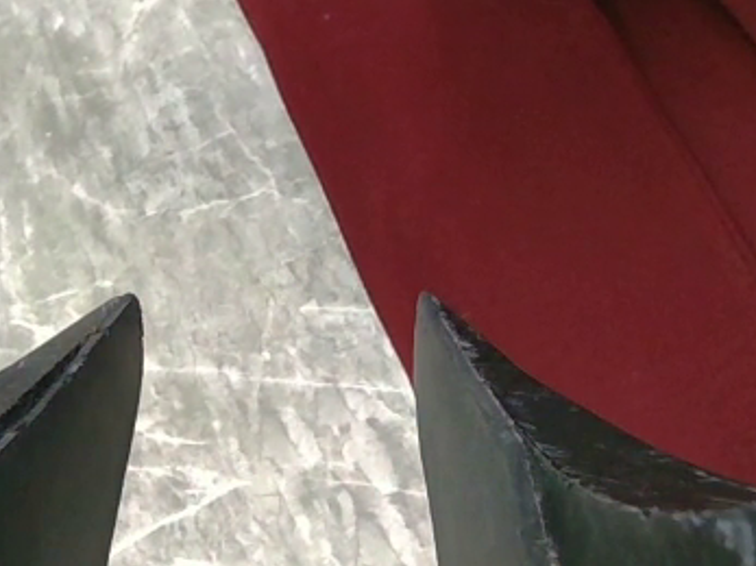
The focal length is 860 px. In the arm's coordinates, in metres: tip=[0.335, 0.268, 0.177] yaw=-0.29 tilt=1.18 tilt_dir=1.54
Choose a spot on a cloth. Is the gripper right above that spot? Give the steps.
Cloth: at (624, 44)
Where the gripper would land: (551, 365)
Gap right in the image ≈ 0.033 m
Gap up in the image ≈ 0.104 m
Image right, in the arm's axes = (cos(yaw), sin(yaw)) = (cos(-0.29), sin(-0.29)) = (0.958, -0.286)
Image up, in the arm's axes = (-sin(yaw), cos(yaw)) = (0.286, 0.958)
Move = gap right * image right + gap up * image up = 0.033 * (0.958, -0.286) + 0.104 * (0.286, 0.958) = (0.061, 0.090) m
Target = tip + move = (0.335, 0.268) + (0.061, 0.090) = (0.396, 0.358) m
Distance to move = sqrt(0.061^2 + 0.090^2) = 0.109 m
Lined up (within 0.02 m)? 0.109 >= 0.02, so no
